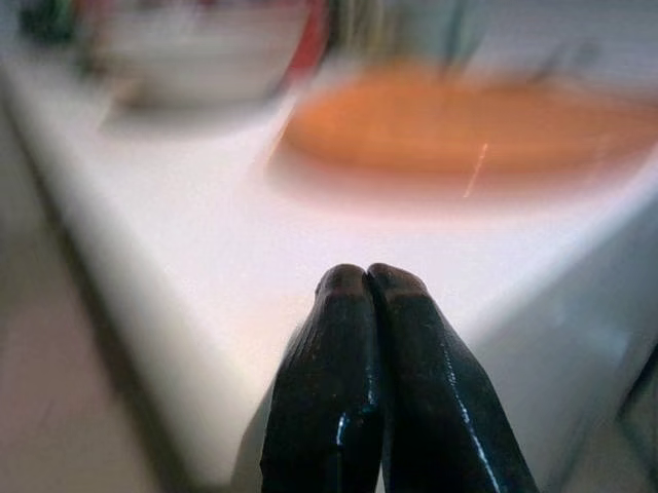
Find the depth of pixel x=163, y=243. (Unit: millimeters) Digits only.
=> 180
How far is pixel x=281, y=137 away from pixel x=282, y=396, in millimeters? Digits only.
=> 251
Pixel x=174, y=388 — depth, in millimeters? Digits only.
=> 124
